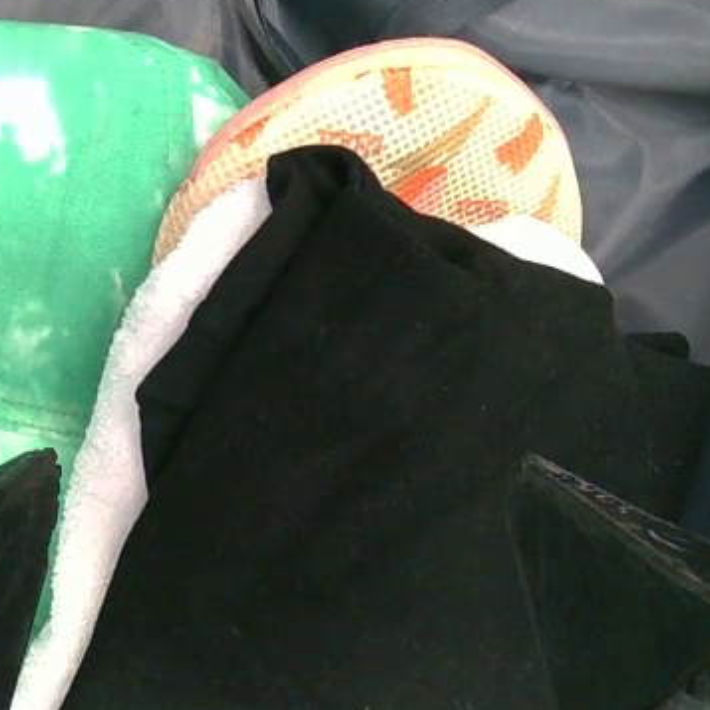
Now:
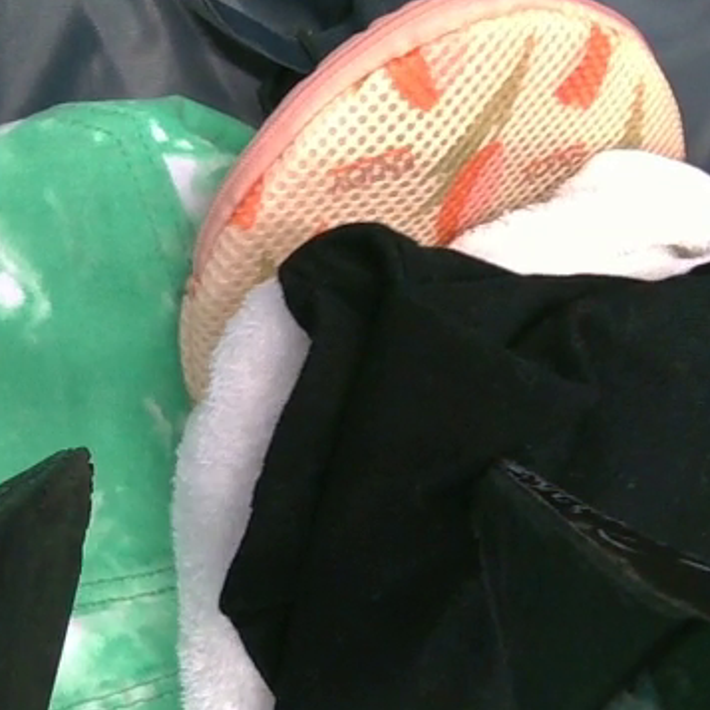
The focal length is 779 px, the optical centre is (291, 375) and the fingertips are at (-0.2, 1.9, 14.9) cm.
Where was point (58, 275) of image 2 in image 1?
[81, 146]
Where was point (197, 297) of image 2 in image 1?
[188, 191]
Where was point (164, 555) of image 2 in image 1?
[82, 403]
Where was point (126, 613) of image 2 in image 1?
[31, 439]
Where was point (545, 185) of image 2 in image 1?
[471, 223]
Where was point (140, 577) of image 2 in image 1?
[54, 413]
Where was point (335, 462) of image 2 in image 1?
[263, 297]
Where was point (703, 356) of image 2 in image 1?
[556, 326]
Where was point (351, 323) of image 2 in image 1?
[308, 196]
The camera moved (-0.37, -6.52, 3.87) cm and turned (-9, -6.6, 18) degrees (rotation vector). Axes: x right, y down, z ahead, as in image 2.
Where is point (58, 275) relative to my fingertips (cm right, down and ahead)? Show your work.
Same point in image 1: (81, 146)
Lens distortion: small
Without the rotation = (81, 146) rotated by (9, 6.6, -18) degrees = (84, 83)
Disparity in y = 83 - 275 = -192 px
Pixels from centre = 83 - 375 = -292 px
Depth = (focal length * move down - pixels from centre * move ahead) / disparity = (779 * (-6.52) - (-292) * 3.87) / (-192) = (-5079.08 - (-1130.04)) / (-192) = -3949.04 / (-192) = 20.6 cm
Right of the camera = (x - centre x) * depth / focal length = (58 - 291) * 20.6 / 779 = -6.2 cm
Down from the camera = (y - centre y) * depth / focal length = (275 - 375) * 20.6 / 779 = -2.6 cm
From the fingertips = (right, down, depth) - fingertips = (-6.2, -2.6, 20.6) - (-0.2, 1.9, 14.9) = (-6.0, -4.5, 5.7) cm
Between the fingers? no
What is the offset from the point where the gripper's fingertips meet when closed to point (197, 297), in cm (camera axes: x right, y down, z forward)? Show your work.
Same point in image 1: (188, 191)
Lens distortion: small
Without the rotation = (188, 191) rotated by (9, 6.6, -18) degrees = (201, 90)
Disparity in y = 90 - 297 = -207 px
Pixels from centre = 90 - 375 = -285 px
Depth = (focal length * move down - pixels from centre * move ahead) / disparity = (779 * (-6.52) - (-285) * 3.87) / (-207) = (-5079.08 - (-1102.95)) / (-207) = -3976.13 / (-207) = 19.2 cm
Right of the camera = (x - centre x) * depth / focal length = (197 - 291) * 19.2 / 779 = -2.3 cm
Down from the camera = (y - centre y) * depth / focal length = (297 - 375) * 19.2 / 779 = -1.9 cm
From the fingertips = (right, down, depth) - fingertips = (-2.3, -1.9, 19.2) - (-0.2, 1.9, 14.9) = (-2.1, -3.8, 4.3) cm
Between the fingers? no
